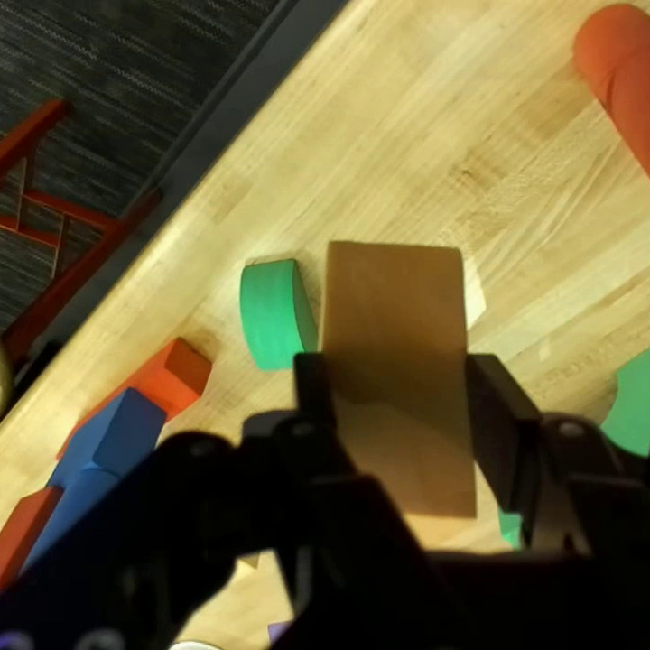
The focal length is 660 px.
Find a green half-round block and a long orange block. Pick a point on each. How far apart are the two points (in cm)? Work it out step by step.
Green half-round block: at (277, 319), depth ≈ 42.2 cm
Long orange block: at (21, 524), depth ≈ 42.0 cm
Gap in the image plane ≈ 20.8 cm
Depth gap = 42.2 - 42.0 = 0.2 cm
Distance = √(gap in the image plane² + depth gap²) = √(20.8² + 0.2²) = 20.8 cm
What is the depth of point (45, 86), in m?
1.392
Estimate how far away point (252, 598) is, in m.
0.675
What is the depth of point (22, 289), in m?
1.738
